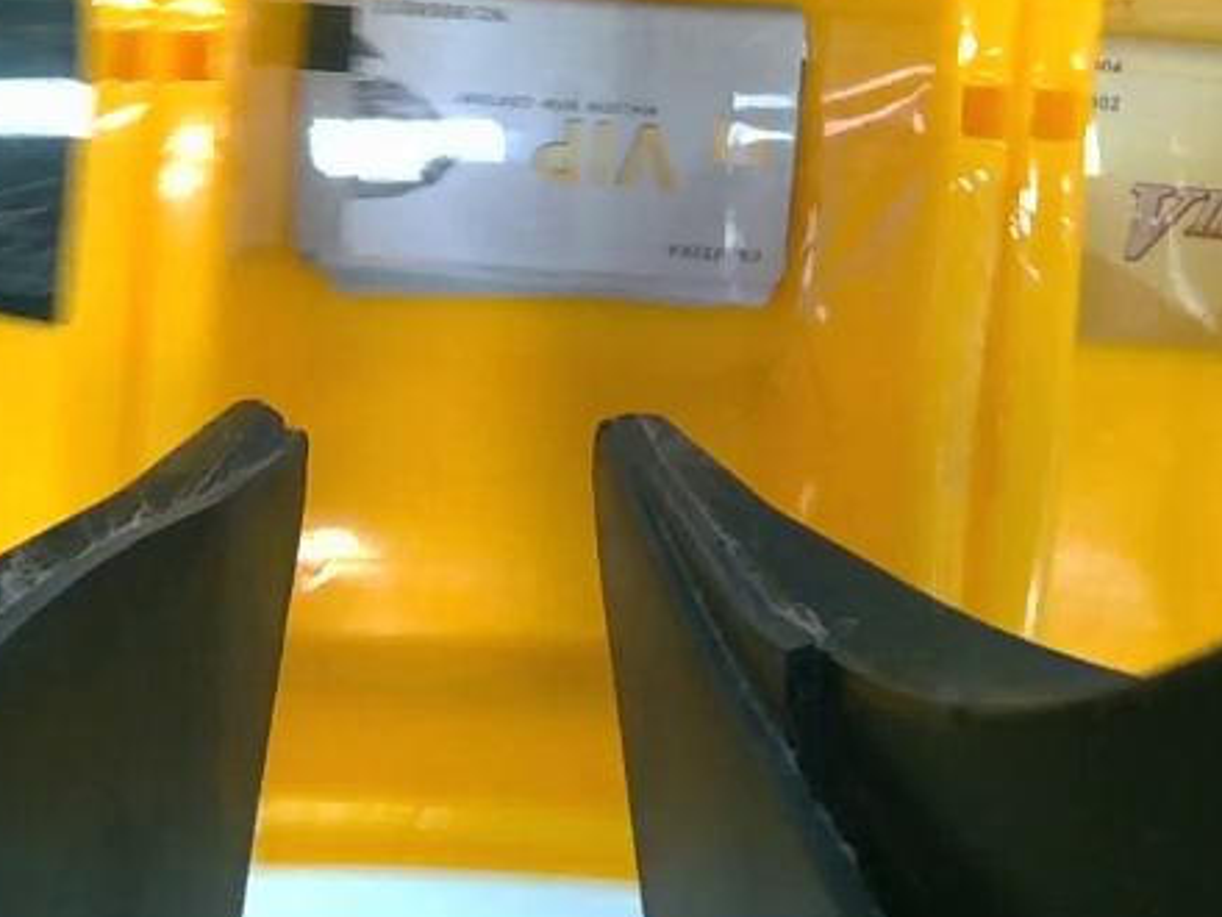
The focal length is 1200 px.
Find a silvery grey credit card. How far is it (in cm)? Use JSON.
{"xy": [545, 140], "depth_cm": 23.1}
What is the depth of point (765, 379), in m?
0.243
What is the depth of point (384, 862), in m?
0.207
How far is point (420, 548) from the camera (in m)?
0.245
